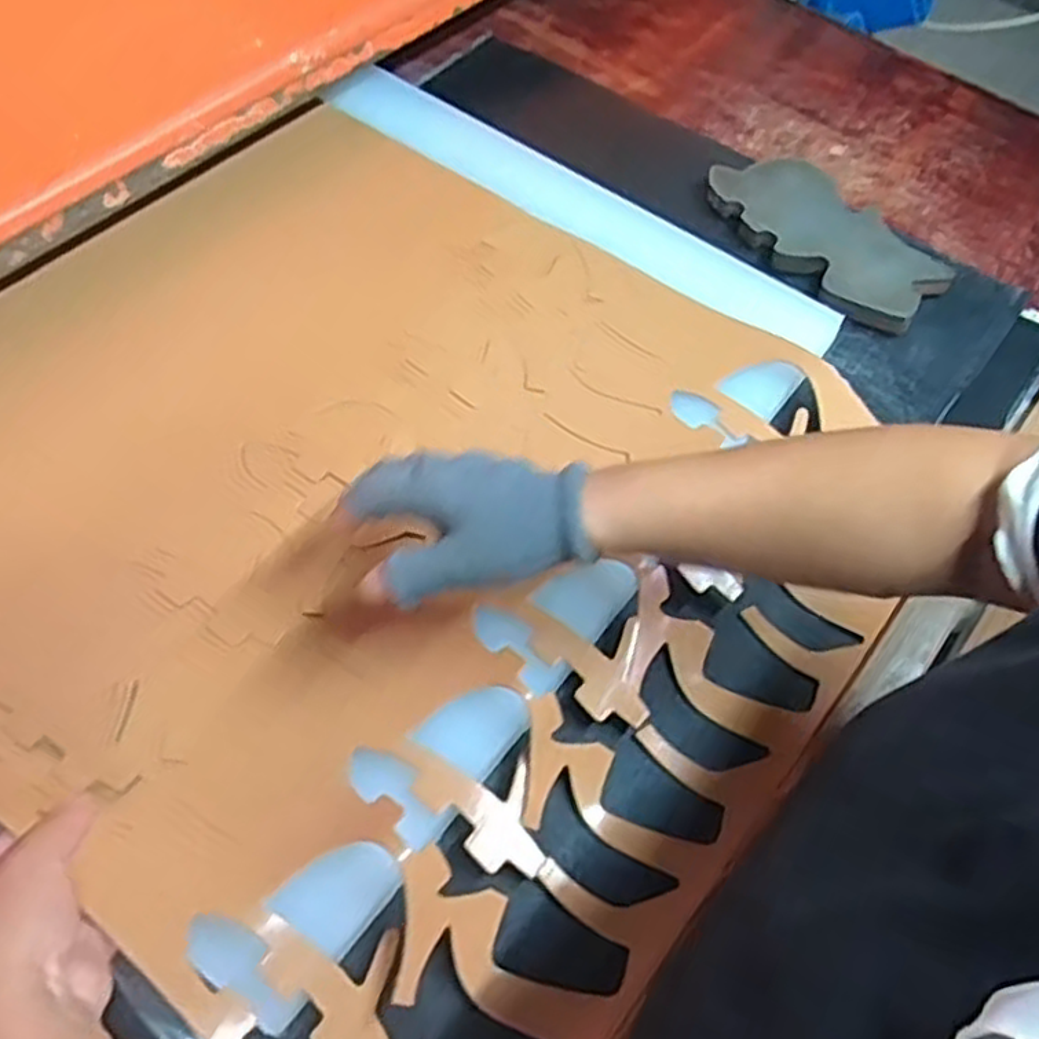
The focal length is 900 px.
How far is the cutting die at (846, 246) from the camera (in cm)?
74.1
